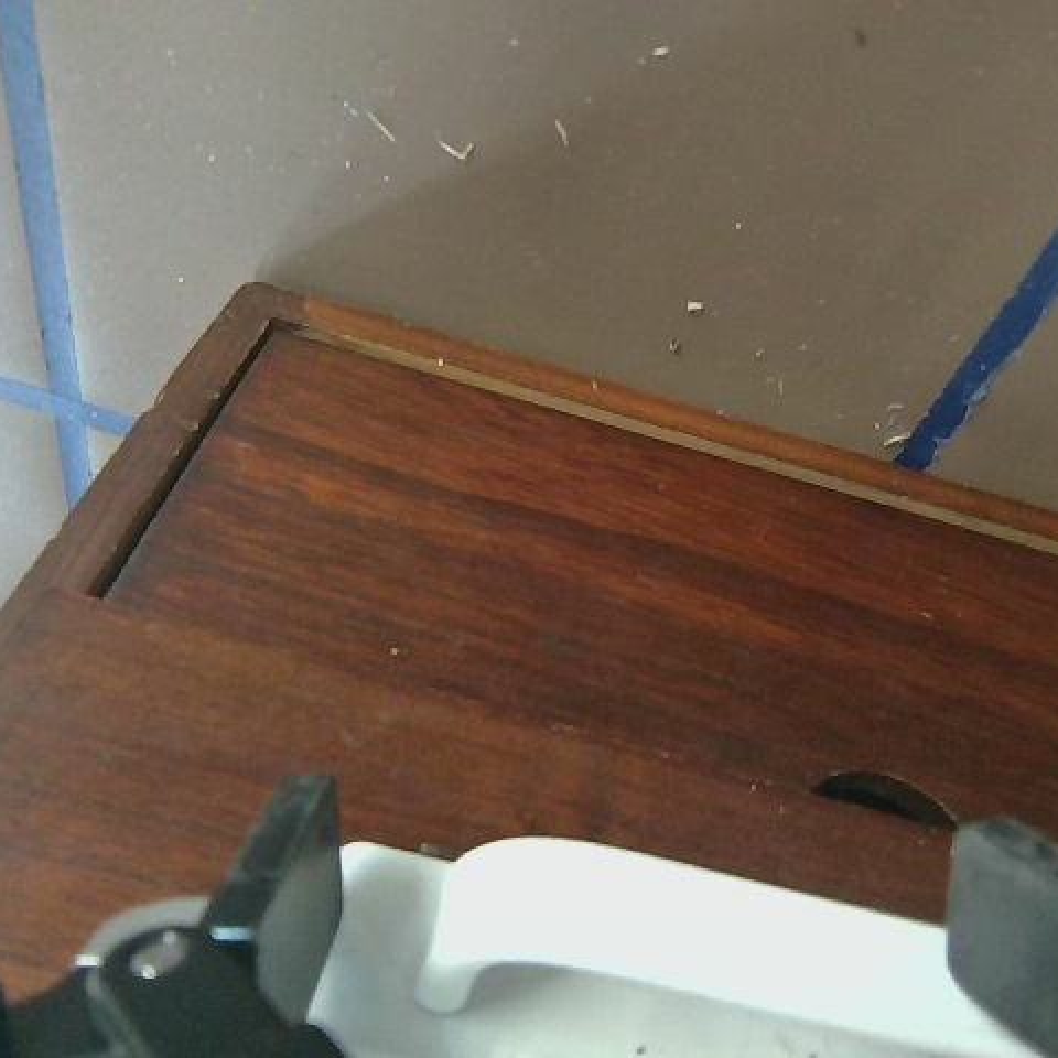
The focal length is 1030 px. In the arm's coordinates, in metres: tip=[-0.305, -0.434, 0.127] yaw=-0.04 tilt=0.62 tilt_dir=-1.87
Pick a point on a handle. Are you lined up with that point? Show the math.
Handle: pixel (622, 929)
Where the gripper would land if it went straight down: (720, 301)
Offset right in the image ≈ -0.002 m
Offset up in the image ≈ -0.027 m
Image right, in the arm's axes = (cos(yaw), sin(yaw)) = (cos(-0.04), sin(-0.04)) = (0.999, -0.040)
Image up, in the arm's axes = (-sin(yaw), cos(yaw)) = (0.040, 0.999)
Move = offset right × image right + offset up × image up = -0.002 × (0.999, -0.040) + (-0.027) × (0.040, 0.999) = (-0.003, -0.027) m
New position = tip + move = (-0.305, -0.434) + (-0.003, -0.027) = (-0.308, -0.461) m
Distance to move = √((-0.003)² + (-0.027)²) = 0.027 m
Lined up (within 0.02 m)? 0.027 ≥ 0.02, so no
